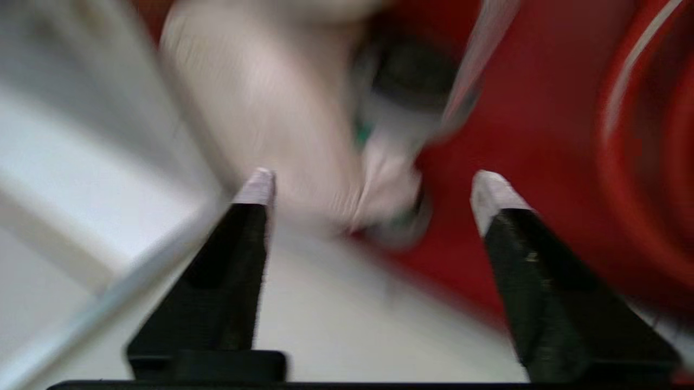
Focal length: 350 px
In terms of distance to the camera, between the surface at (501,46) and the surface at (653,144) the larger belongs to the surface at (501,46).
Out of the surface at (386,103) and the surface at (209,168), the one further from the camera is the surface at (209,168).
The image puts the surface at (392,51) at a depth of 31 centimetres.
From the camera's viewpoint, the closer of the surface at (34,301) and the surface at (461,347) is the surface at (461,347).
